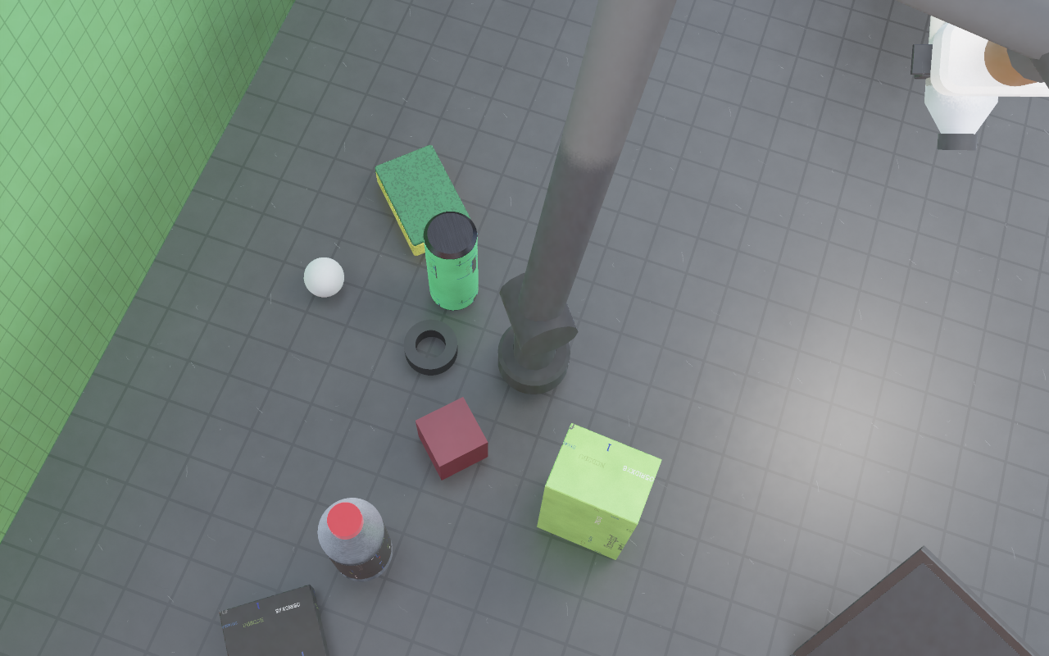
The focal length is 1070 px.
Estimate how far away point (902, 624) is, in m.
0.948
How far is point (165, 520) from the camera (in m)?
1.070
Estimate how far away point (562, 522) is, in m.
1.018
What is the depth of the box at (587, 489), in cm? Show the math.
True size ≈ 8.4 cm
Opposite edges: (550, 474), (642, 511)
Apparent size = sqrt((642 - 550)^2 + (511 - 474)^2) = 99 px
Distance from the camera = focal length * true size / apparent size = 1070 * 8.4 / 99 = 90.8 cm
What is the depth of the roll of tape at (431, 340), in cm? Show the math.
True size ≈ 6.0 cm
Opposite edges: (431, 320), (431, 375)
Apparent size = 375 - 320 = 55 px
Distance from the camera = focal length * true size / apparent size = 1070 * 6.0 / 55 = 116.7 cm
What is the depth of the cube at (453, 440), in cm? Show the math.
True size ≈ 6.6 cm
Opposite edges: (438, 409), (467, 467)
Apparent size = sqrt((467 - 438)^2 + (467 - 409)^2) = 65 px
Distance from the camera = focal length * true size / apparent size = 1070 * 6.6 / 65 = 108.6 cm
